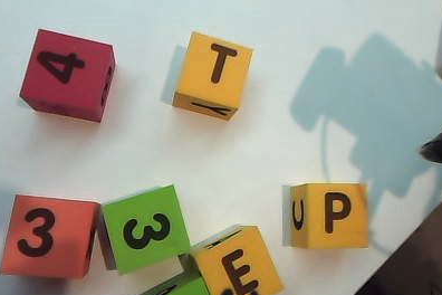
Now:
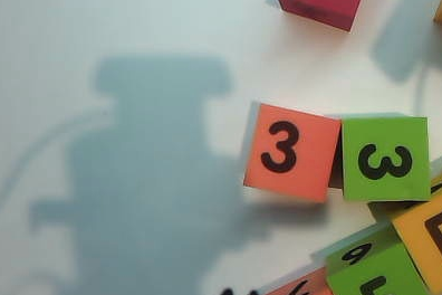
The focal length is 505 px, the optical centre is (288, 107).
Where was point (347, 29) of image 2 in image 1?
[98, 120]
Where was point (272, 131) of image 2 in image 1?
[29, 218]
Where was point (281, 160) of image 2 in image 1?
[38, 244]
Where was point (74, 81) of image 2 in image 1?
out of view
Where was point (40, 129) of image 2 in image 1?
out of view
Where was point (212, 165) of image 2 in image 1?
out of view
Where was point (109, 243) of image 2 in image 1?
out of view
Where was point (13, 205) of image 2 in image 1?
out of view
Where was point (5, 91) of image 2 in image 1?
out of view
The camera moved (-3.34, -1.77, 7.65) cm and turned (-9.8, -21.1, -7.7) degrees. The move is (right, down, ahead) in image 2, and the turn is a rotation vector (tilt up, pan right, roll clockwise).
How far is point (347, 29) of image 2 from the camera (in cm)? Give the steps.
Match in image 1: (98, 120)
Lens distortion: small
With the camera's turn undone = (98, 120) rotated by (9.8, 21.1, 7.7) degrees = (297, 22)
Disparity in x = 297 − 347 = -50 px
Pixels from centre = 297 − 288 = 9 px
Depth = (focal length × move right − pixels from centre × move ahead) / disparity = (505 × (-3.34) − 9 × 7.65) / (-50) = (-1686.7 − 68.85) / (-50) = -1755.55 / (-50) = 35.1 cm
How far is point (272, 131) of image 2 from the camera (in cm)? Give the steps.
Match in image 1: (29, 218)
Lens distortion: small
With the camera's turn undone = (29, 218) rotated by (9.8, 21.1, 7.7) degrees = (231, 103)
Disparity in x = 231 − 272 = -41 px
Pixels from centre = 231 − 288 = -57 px
Depth = (focal length × move right − pixels from centre × move ahead) / disparity = (505 × (-3.34) − (-57) × 7.65) / (-41) = (-1686.7 − (-436.05)) / (-41) = -1250.65 / (-41) = 30.5 cm
